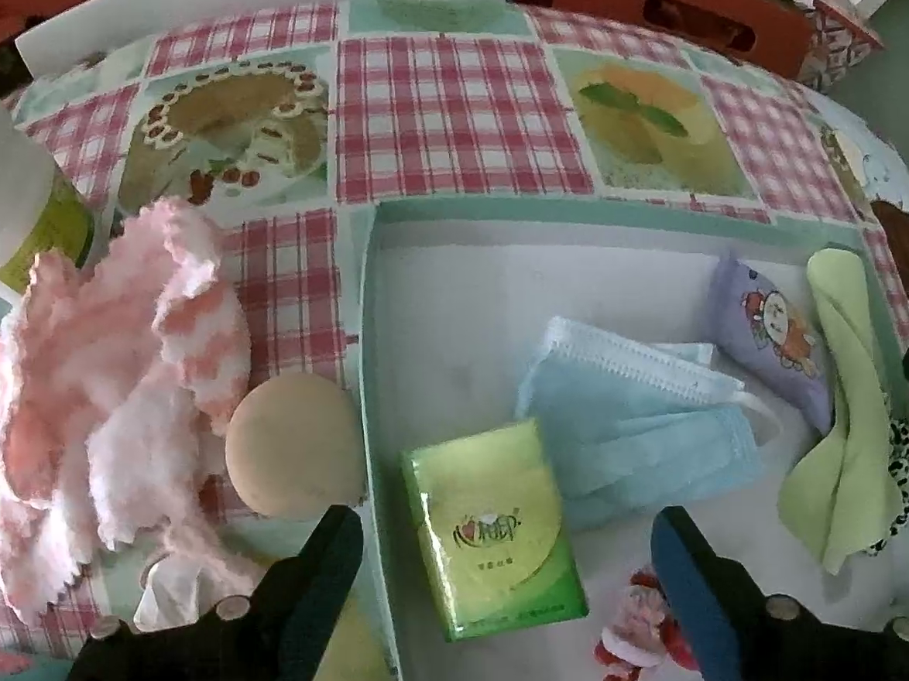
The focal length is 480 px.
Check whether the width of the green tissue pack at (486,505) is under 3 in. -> yes
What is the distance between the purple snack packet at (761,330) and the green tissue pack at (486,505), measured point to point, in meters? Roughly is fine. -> 0.14 m
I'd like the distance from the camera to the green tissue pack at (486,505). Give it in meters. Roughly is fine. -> 0.14 m
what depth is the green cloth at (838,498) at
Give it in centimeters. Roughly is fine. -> 19 cm
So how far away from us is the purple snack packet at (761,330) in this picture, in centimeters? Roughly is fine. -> 19 cm
